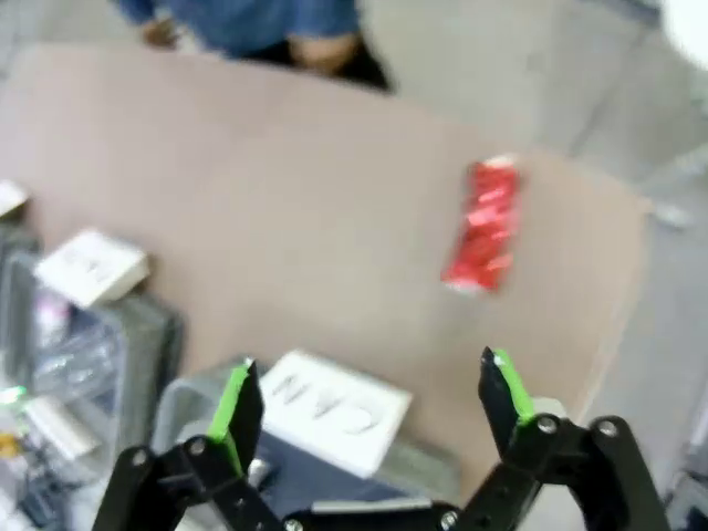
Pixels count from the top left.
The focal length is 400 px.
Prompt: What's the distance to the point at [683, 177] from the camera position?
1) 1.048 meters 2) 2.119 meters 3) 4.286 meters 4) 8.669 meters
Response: 1)

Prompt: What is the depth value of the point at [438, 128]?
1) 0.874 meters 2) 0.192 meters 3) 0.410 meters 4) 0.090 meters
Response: 3)

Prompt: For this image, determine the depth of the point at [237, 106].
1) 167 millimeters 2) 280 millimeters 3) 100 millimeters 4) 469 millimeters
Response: 4)

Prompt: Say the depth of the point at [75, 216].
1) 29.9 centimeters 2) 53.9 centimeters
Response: 2)

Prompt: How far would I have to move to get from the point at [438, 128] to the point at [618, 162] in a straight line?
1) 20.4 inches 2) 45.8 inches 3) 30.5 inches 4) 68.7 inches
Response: 2)

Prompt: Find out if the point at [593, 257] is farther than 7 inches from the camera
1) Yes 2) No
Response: 1)

